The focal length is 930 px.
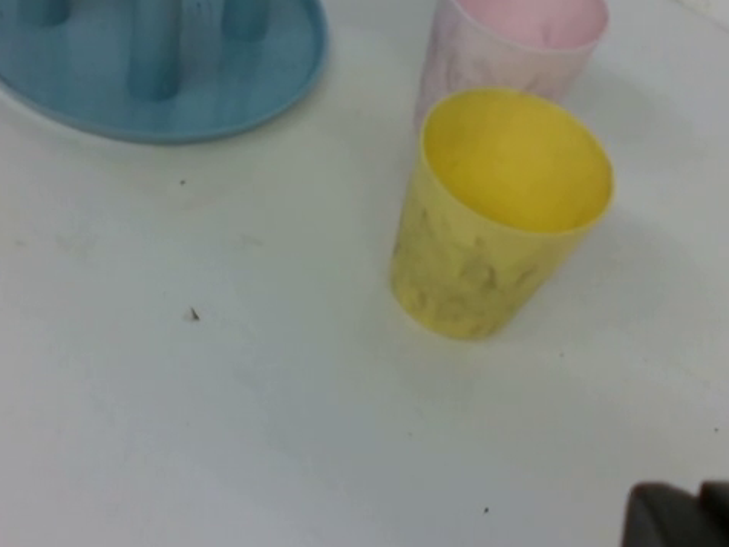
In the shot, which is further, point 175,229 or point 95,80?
point 95,80

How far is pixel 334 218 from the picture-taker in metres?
0.433

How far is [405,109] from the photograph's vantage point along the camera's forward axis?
491 mm

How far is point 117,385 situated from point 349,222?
13.7 centimetres

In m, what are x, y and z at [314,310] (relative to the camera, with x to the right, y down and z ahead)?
(-0.021, 0.016, 0.397)

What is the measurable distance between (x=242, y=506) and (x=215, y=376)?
5.6 centimetres

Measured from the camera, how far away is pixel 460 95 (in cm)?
37.0

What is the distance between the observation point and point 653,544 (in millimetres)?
105

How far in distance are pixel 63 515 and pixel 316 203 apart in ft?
0.608

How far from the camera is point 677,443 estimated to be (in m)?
0.399

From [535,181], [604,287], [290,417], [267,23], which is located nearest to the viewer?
[290,417]

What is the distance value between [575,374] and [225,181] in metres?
0.180

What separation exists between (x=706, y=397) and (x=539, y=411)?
8.2cm

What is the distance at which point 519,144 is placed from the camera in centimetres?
39.3

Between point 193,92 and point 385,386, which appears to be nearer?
point 385,386

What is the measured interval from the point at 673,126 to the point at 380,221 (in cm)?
20.0

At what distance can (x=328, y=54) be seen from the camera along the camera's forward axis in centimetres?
50.4

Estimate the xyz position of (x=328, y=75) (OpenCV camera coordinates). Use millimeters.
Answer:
(-19, -104, 494)

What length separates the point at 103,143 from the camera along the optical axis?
16.80 inches

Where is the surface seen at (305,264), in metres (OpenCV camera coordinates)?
(-0.026, -0.004, 0.411)

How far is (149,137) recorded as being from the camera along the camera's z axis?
42.8 centimetres

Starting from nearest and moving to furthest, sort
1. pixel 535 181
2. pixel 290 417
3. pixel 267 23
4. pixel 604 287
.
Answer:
pixel 290 417
pixel 535 181
pixel 604 287
pixel 267 23

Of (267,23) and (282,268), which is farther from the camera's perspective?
(267,23)
